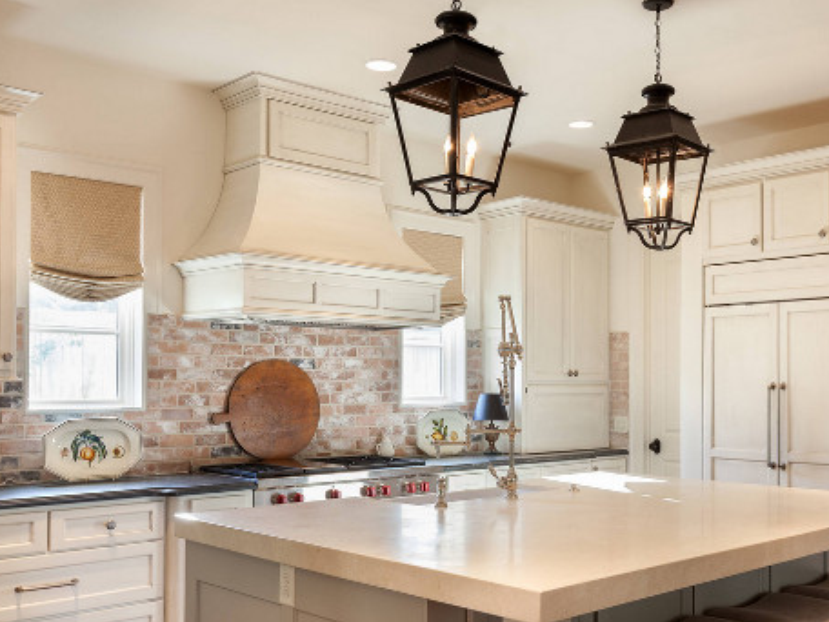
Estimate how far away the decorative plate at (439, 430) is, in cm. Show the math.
Opposite edges: (415, 432), (468, 432)
True size ≈ 33.6 cm
Apparent size = 468 − 415 = 53 px
Focal length ≈ 940 px
Distance from the camera = focal length × true size ÷ apparent size = 940 × 33.6 ÷ 53 = 595.9 cm
